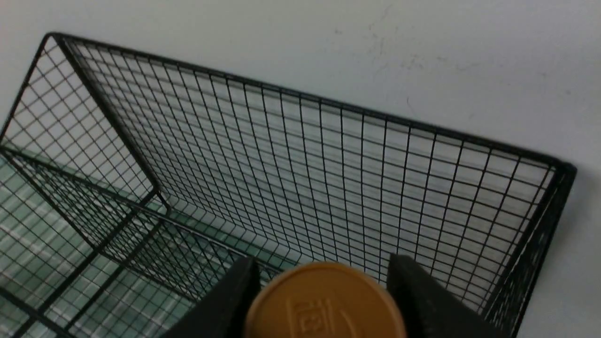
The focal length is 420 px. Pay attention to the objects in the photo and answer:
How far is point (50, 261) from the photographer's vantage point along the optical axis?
52.6 cm

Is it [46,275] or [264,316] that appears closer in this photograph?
[264,316]

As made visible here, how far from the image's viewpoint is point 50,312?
1.556ft

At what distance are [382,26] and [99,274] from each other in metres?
0.43

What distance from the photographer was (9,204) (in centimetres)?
60.8

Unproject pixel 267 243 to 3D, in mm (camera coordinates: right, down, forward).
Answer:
(-49, 79, 498)

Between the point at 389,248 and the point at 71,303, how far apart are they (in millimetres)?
356

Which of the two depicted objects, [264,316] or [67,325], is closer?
[264,316]

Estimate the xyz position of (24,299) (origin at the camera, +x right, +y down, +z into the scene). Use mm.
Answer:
(-329, 142, 493)

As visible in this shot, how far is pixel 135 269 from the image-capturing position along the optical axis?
1.631 ft

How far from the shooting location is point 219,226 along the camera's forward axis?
524 mm

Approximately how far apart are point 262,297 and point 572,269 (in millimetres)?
283

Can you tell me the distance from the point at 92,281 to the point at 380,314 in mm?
499

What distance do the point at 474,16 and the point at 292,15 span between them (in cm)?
10.6

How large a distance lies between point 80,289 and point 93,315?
0.143 feet

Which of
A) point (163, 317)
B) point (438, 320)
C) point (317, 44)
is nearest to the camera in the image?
point (438, 320)

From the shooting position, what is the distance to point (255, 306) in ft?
0.29

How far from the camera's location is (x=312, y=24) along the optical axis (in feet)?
0.85

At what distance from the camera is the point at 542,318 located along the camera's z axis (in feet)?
1.13

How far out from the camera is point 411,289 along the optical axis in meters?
0.09

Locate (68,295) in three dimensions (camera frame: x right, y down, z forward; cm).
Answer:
(-27.4, 13.4, 48.6)

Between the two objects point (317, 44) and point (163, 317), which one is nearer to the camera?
point (317, 44)

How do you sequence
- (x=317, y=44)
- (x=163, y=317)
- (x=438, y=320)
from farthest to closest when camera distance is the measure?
(x=163, y=317) > (x=317, y=44) > (x=438, y=320)
